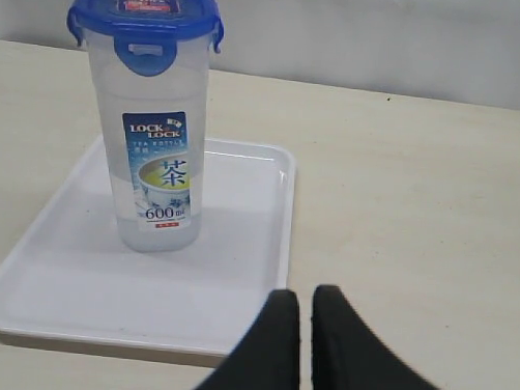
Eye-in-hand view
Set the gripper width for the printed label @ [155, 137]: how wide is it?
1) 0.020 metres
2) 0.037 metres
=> 2
